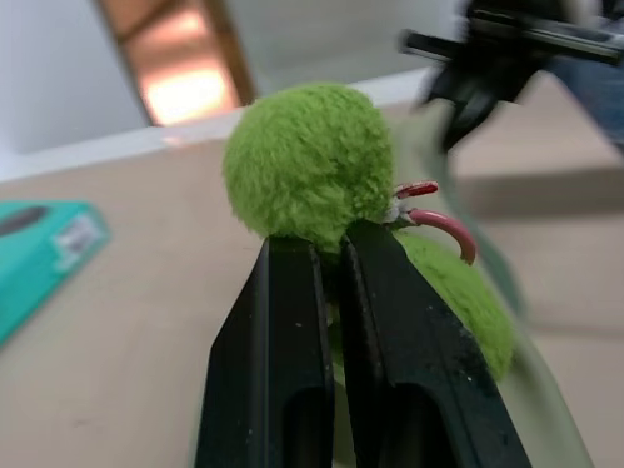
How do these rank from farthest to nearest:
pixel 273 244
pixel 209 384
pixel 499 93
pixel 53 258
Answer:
1. pixel 53 258
2. pixel 499 93
3. pixel 273 244
4. pixel 209 384

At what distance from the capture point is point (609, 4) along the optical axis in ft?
0.859

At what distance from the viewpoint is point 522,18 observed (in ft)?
0.787

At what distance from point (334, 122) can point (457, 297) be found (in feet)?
0.130

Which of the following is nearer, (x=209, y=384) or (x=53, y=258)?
(x=209, y=384)

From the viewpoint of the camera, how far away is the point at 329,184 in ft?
0.291

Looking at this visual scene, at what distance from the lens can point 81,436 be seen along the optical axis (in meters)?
0.307

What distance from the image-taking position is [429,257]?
0.098m

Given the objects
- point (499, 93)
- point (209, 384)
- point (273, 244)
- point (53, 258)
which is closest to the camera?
point (209, 384)

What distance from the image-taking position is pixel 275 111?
9.1 cm

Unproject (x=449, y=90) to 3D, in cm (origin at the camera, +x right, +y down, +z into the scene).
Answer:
(6.7, -7.0, 24.0)

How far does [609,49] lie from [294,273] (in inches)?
8.93

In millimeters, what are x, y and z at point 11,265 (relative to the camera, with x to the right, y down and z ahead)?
(-247, 27, 389)

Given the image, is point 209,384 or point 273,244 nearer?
point 209,384

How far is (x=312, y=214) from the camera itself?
8.7 centimetres

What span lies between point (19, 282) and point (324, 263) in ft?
1.285

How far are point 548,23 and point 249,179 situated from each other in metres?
0.219

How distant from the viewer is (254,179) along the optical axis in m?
0.088

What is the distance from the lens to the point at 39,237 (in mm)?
418

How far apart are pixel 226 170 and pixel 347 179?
0.024 metres

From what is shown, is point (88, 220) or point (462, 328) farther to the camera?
point (88, 220)

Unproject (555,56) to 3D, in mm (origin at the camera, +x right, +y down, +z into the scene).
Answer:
(122, -89, 248)

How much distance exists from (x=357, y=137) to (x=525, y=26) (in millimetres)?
197
